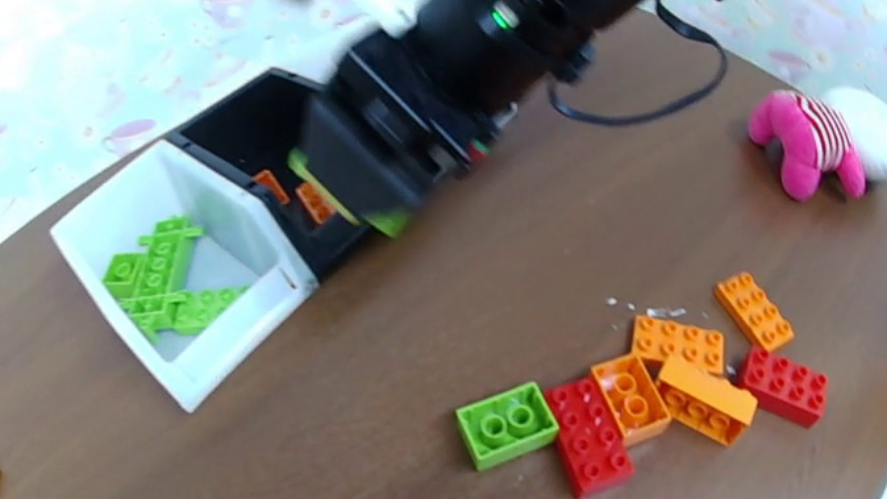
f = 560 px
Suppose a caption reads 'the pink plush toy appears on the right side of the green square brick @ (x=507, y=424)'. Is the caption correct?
yes
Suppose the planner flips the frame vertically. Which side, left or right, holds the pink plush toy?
right
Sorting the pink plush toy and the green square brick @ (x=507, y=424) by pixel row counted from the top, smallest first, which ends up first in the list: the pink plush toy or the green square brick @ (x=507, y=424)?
the pink plush toy
